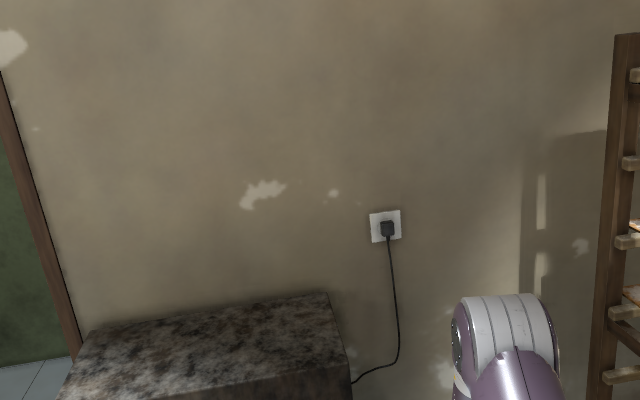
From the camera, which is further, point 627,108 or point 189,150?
point 189,150

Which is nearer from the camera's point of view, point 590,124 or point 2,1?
point 2,1

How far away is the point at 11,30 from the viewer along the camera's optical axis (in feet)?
3.71

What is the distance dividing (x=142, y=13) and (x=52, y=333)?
199.7cm

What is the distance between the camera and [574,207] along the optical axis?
4.814ft

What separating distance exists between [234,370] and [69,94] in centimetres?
73.3

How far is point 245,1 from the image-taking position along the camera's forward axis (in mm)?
1176

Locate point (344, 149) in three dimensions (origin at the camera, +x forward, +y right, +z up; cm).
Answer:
(132.0, 6.3, 12.9)

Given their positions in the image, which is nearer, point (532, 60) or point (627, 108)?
point (627, 108)

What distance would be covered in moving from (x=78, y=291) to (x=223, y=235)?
40.4cm

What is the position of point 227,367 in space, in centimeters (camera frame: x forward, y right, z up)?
(115.0, -20.6, -37.4)

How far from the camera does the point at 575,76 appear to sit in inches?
52.88

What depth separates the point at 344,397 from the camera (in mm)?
1148

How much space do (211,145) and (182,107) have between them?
11.3cm

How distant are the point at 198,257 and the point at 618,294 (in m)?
1.00

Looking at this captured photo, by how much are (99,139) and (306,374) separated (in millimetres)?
729

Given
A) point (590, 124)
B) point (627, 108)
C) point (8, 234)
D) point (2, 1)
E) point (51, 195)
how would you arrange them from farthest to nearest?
1. point (8, 234)
2. point (590, 124)
3. point (51, 195)
4. point (2, 1)
5. point (627, 108)

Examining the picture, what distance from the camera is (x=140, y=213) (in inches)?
51.16

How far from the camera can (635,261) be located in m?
1.56

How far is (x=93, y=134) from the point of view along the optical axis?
122.3cm

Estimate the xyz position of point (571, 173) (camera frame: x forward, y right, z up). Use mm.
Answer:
(1432, 698, 74)

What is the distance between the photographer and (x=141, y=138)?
1.24 meters

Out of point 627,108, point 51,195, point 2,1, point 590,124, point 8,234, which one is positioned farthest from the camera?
point 8,234
